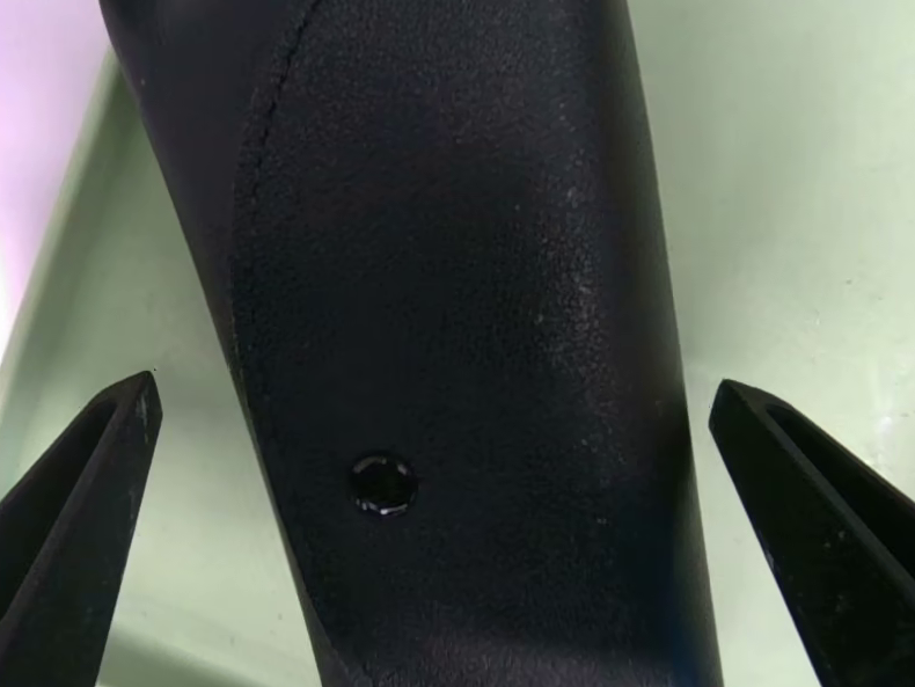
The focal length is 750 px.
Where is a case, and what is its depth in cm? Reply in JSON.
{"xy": [445, 291], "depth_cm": 10.0}
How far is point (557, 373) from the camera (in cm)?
10.2
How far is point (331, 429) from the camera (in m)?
0.11
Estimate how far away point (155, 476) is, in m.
0.15
